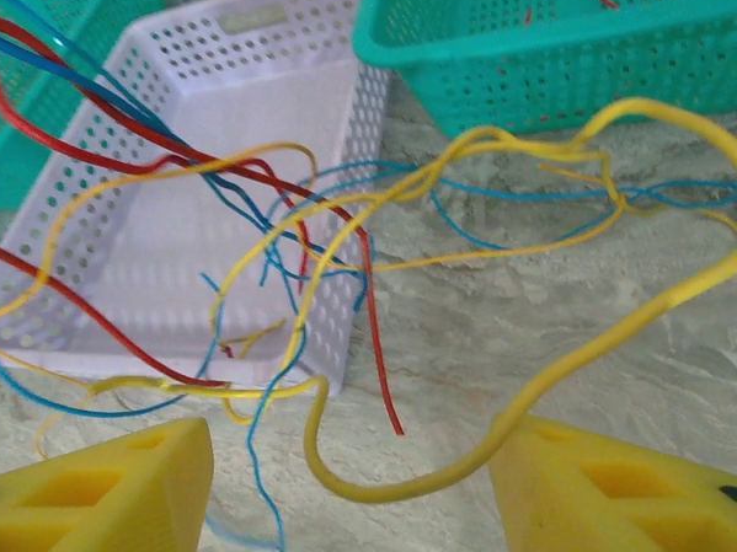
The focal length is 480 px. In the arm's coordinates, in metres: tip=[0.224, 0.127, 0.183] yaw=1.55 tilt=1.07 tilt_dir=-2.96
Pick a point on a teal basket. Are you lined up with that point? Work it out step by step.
Teal basket: at (508, 44)
Where the gripper would land if lowered vertically: (477, 518)
Offset right in the picture ≈ 0.064 m
Offset up in the picture ≈ 0.193 m
Picture right, in the arm's axes = (cos(yaw), sin(yaw)) = (cos(1.55), sin(1.55)) = (0.021, 1.000)
Picture up, in the arm's axes = (-sin(yaw), cos(yaw)) = (-1.000, 0.021)
Move = offset right × picture right + offset up × picture up = 0.064 × (0.021, 1.000) + 0.193 × (-1.000, 0.021) = (-0.192, 0.068) m
Goal = tip + move = (0.224, 0.127) + (-0.192, 0.068) = (0.032, 0.195) m
Length of the move = √((-0.192)² + 0.068²) = 0.204 m
Lined up (within 0.02 m)? 0.204 ≥ 0.02, so no
